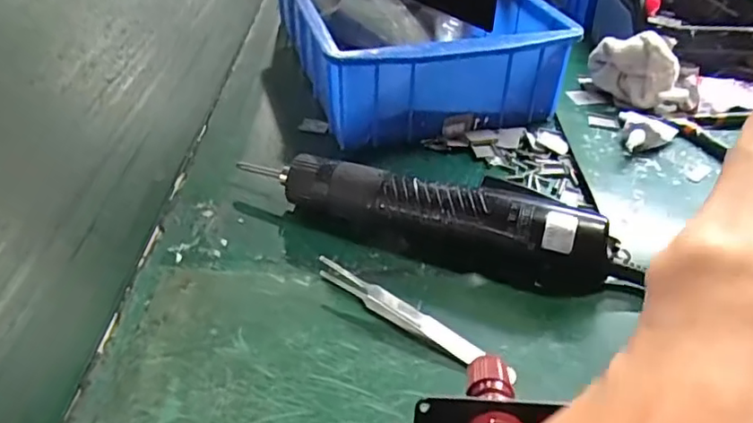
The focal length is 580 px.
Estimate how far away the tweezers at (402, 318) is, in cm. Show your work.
Edge pixels: (318, 257), (484, 355)
True span parallel to the image plane ~ 10.0 cm
Span in the image = sqrt((484 - 318)**2 + (355 - 257)**2) = 193 px
Depth = focal length * true span / span in the image = 580 * 10.0 / 193 = 30.1 cm
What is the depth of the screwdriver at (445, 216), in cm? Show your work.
Edge pixels: (238, 167), (609, 261)
True span parallel to the image plane ~ 23.3 cm
Span in the image = sqrt((609 - 238)**2 + (261 - 167)**2) = 383 px
Depth = focal length * true span / span in the image = 580 * 23.3 / 383 = 35.3 cm
